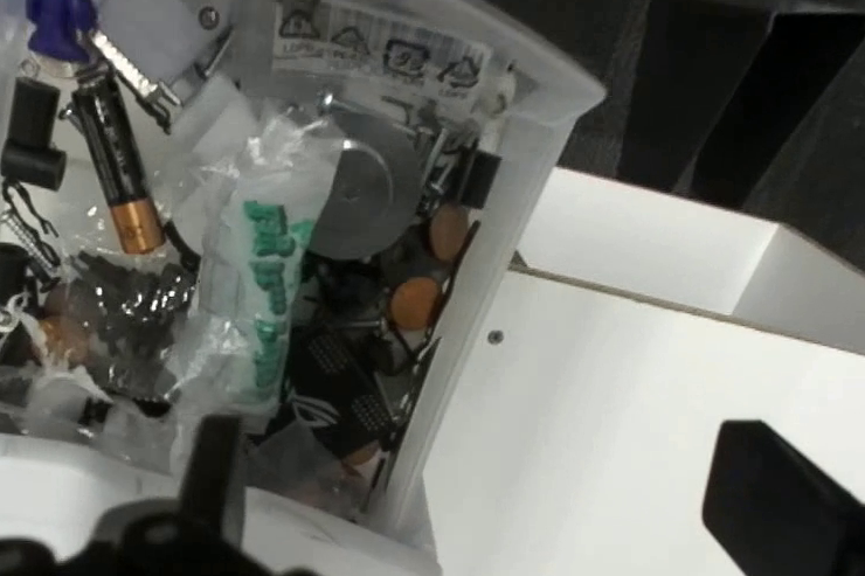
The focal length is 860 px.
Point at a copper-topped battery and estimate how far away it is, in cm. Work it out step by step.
Pixel: (116, 158)
Edge pixels: (89, 77), (147, 251)
Size in the image = √((147 - 89)² + (251 - 77)²) = 183 px
True size ≈ 5.1 cm
Depth = focal length · true size / size in the image = 860 · 5.1 / 183 = 24.0 cm
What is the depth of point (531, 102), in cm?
23.7
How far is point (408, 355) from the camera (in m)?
0.285
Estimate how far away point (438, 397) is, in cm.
27.3
